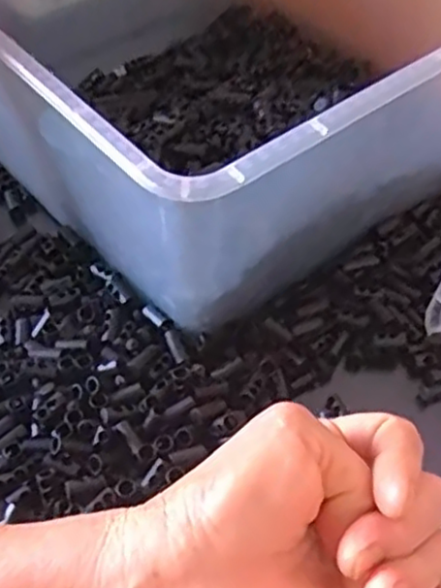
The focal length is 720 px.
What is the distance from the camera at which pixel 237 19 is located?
0.59m

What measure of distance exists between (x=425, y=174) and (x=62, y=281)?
0.22 meters

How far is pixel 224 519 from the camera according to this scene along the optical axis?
9.16 inches

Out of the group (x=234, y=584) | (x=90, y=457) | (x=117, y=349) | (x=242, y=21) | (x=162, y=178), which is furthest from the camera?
(x=242, y=21)

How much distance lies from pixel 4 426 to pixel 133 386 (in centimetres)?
6.7

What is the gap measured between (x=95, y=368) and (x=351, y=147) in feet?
0.54

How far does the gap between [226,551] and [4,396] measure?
0.579 ft

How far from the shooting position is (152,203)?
30.3 centimetres

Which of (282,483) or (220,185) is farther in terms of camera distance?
(220,185)

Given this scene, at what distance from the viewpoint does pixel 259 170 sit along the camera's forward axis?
28.1 centimetres

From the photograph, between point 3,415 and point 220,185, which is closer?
point 220,185

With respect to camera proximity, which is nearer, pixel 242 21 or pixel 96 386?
pixel 96 386

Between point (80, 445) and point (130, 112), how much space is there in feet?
0.88

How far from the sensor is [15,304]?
404mm

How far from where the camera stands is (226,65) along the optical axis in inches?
21.70

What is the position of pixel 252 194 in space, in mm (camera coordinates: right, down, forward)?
(13, -40, 296)

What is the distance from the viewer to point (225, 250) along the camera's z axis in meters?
0.32

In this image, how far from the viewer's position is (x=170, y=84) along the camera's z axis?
0.54 m

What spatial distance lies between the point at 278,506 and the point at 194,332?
148 millimetres

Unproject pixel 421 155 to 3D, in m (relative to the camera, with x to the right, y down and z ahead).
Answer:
(0.108, -0.073, 0.398)

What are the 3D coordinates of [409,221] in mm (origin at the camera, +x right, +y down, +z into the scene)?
(112, -42, 435)

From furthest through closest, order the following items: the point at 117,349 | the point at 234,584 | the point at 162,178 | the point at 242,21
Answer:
the point at 242,21 → the point at 117,349 → the point at 162,178 → the point at 234,584

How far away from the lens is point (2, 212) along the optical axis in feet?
1.52
